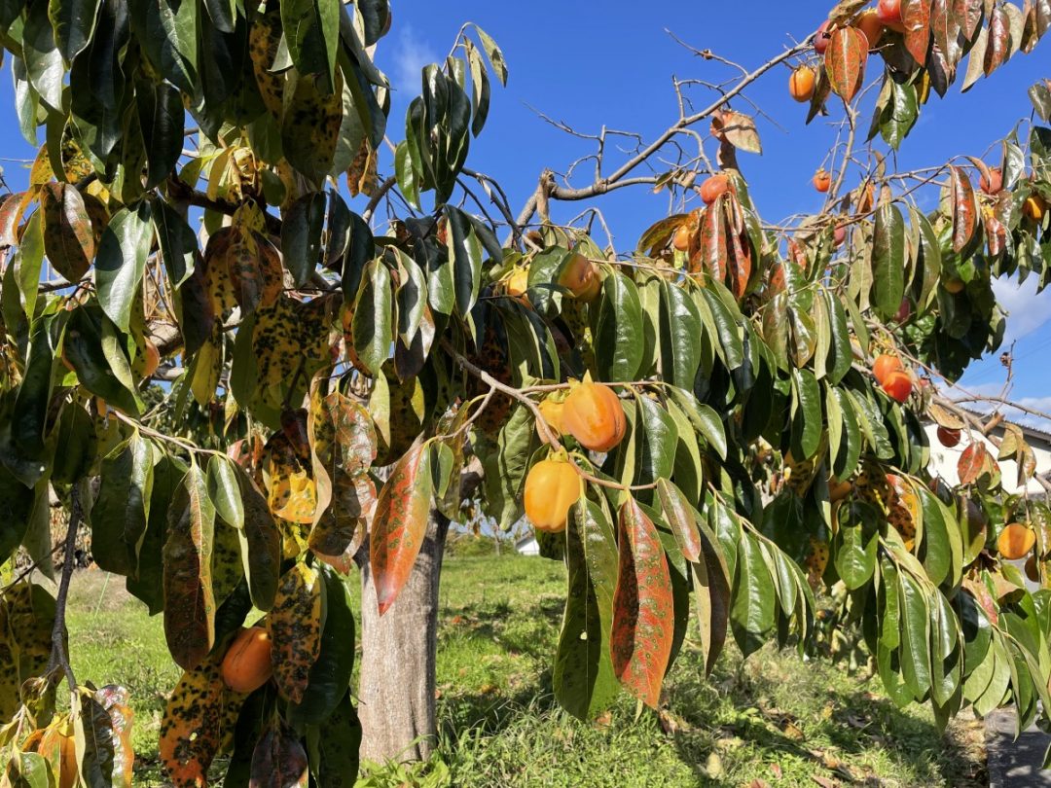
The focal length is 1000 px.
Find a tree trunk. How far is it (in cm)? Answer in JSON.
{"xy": [402, 659], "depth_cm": 271.2}
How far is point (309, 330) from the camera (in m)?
1.18
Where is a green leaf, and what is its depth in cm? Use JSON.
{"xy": [588, 614], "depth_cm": 82.1}
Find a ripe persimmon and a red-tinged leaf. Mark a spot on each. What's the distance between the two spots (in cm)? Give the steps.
Ripe persimmon: at (594, 416), depth ≈ 93.9 cm
Red-tinged leaf: at (641, 607), depth ≈ 79.8 cm
Offset across the image ≈ 15.2 cm
Depth offset = 93.9 - 79.8 = 14.1 cm
Straight-line distance = sqrt(offset across the image^2 + depth offset^2) = sqrt(15.2^2 + 14.1^2) = 20.7 cm
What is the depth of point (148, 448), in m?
0.98
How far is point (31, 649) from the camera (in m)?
1.10
